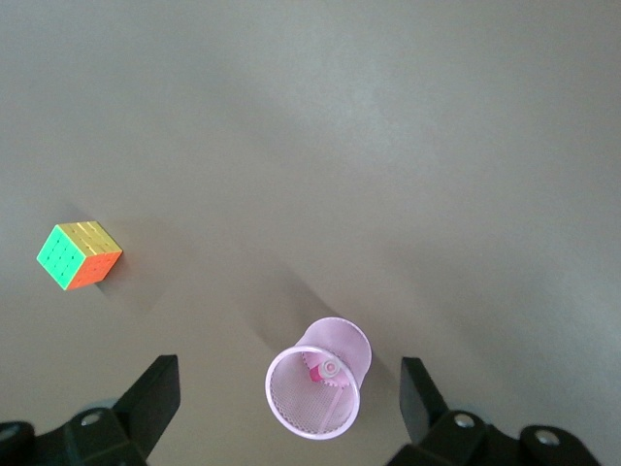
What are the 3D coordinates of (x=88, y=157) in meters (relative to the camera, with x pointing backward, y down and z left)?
(-0.500, -0.106, 0.301)

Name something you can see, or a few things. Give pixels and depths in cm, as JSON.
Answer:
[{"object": "pink marker", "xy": [327, 368], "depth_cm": 42.8}]

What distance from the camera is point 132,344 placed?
0.518 metres

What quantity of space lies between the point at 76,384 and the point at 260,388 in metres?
0.306

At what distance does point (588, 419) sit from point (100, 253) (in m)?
0.567

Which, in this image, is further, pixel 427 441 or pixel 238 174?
pixel 238 174

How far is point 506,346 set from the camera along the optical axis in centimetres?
37.6

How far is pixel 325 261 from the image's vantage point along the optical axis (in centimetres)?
42.2

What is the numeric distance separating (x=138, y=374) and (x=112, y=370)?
0.150 ft

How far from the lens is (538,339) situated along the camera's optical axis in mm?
367

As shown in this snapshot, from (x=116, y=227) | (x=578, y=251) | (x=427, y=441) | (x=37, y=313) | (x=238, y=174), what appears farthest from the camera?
(x=37, y=313)

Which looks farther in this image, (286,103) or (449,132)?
(286,103)

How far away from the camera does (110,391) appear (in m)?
0.541

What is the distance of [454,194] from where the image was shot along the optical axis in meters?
0.374

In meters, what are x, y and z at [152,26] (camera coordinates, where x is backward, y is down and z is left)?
(-0.449, -0.254, 0.193)

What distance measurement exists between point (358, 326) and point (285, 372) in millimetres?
94

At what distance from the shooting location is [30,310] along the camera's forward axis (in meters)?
0.567

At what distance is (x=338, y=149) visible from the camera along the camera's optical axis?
0.402m
